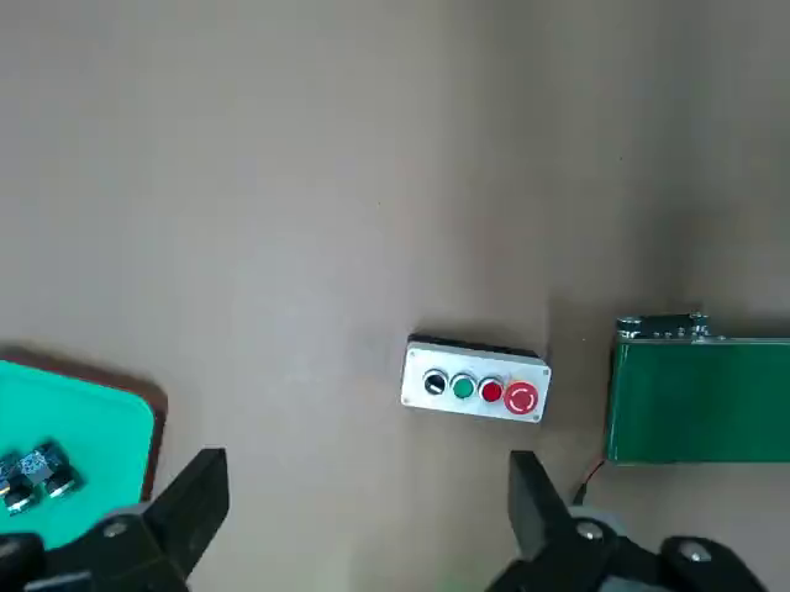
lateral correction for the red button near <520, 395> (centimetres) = 14.3 to the right
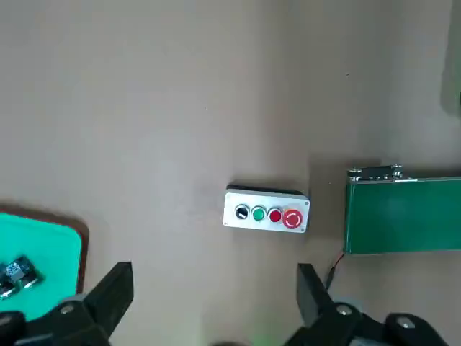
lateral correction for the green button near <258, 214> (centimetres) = 5.4 to the right
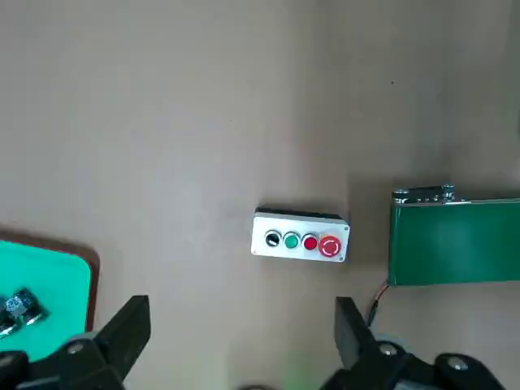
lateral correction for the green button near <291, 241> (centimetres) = 5.4 to the right
